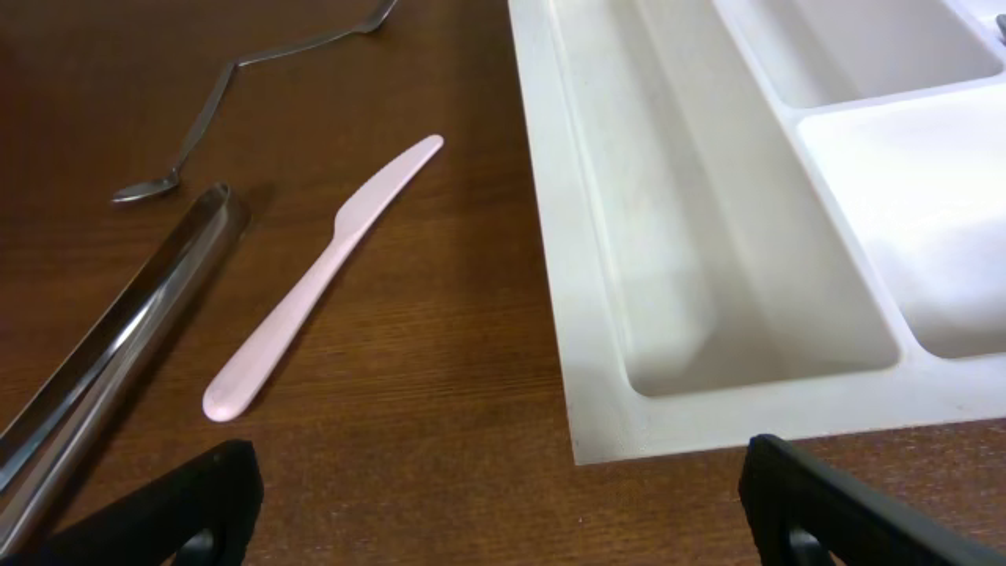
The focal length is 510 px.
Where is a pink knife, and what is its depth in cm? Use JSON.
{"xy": [242, 376], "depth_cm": 21.8}
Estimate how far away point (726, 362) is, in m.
0.19
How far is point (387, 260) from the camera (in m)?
0.24
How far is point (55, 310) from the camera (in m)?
0.26
